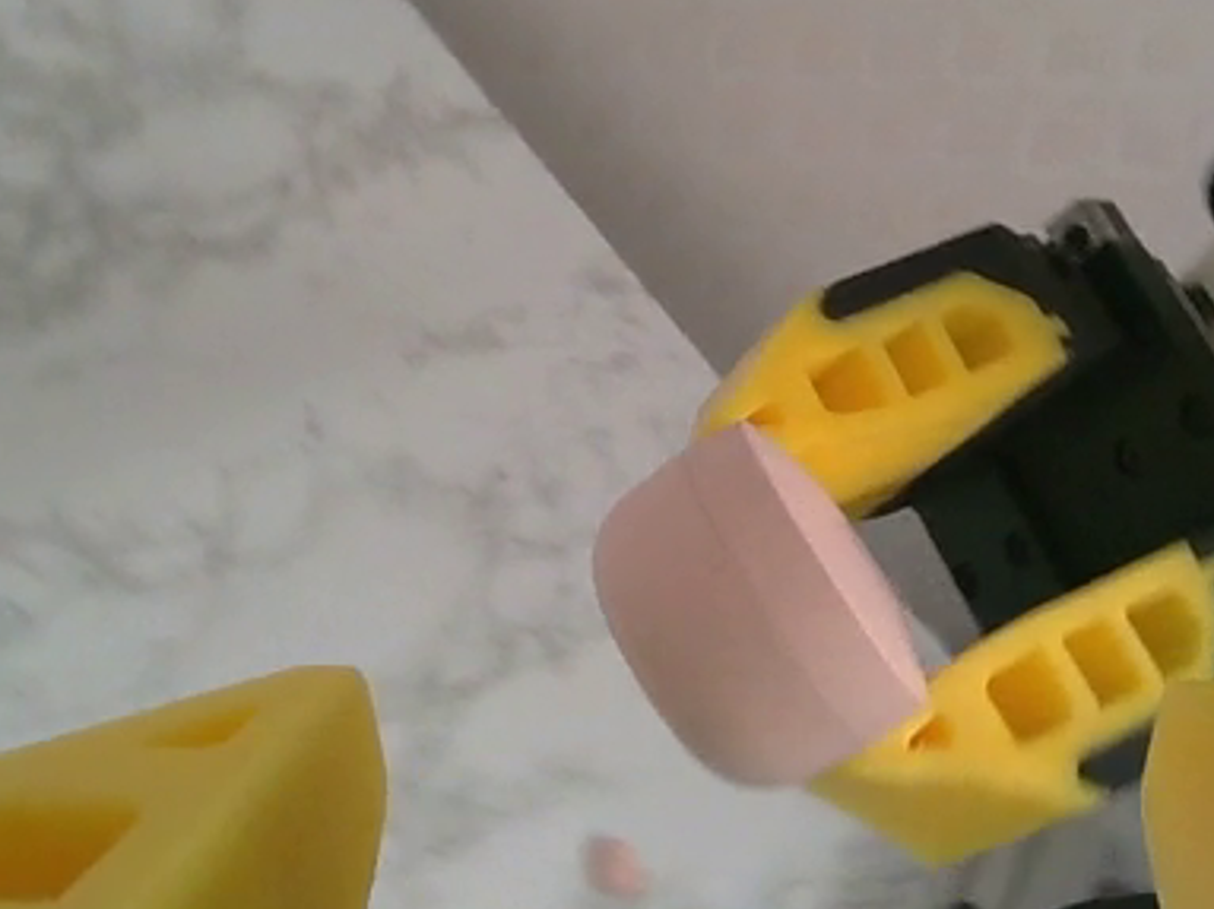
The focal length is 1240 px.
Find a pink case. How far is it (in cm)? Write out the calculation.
Position in the image: (755, 622)
Edge pixels: (662, 470), (841, 757)
Size in pixels = sqrt((841 - 662)^2 + (757 - 470)^2) = 338 px
Real size ≈ 3.6 cm
Distance = focal length * real size / size in pixels = 1240 * 3.6 / 338 = 13.2 cm
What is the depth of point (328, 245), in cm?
58.8
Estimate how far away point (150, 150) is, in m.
0.546
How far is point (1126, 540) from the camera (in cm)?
20.9
